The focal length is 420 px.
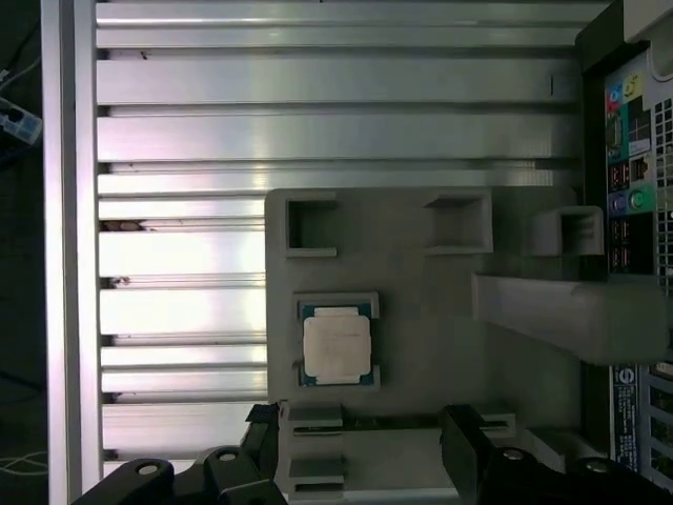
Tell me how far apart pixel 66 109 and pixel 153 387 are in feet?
0.659

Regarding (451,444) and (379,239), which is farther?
(379,239)

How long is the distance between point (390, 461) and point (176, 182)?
0.242 meters

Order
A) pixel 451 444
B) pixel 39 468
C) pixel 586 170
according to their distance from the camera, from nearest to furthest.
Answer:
pixel 451 444 < pixel 586 170 < pixel 39 468

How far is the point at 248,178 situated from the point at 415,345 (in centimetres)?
16.3

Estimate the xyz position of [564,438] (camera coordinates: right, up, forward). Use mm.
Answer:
(154, -122, 278)

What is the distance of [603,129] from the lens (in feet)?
0.903

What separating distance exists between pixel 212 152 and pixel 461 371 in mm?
228

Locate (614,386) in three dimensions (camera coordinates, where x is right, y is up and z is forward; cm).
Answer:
(18.6, -8.6, 27.5)

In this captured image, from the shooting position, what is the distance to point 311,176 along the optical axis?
0.289 meters

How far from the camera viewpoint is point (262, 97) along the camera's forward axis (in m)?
0.287

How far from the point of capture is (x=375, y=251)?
283 millimetres

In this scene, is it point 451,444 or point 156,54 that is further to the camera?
point 156,54

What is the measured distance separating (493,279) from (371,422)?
0.122m

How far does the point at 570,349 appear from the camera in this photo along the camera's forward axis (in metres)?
0.164

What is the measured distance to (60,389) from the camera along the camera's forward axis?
0.282 metres

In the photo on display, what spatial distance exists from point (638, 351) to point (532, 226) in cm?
13.8

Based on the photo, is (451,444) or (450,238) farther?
(450,238)

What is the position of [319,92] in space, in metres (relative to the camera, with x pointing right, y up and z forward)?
(-0.012, 0.115, 0.289)

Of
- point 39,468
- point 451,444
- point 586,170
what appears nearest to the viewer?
point 451,444

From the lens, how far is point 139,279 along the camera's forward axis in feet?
0.940

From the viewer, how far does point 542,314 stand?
0.623 ft

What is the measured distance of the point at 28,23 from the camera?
1.082m
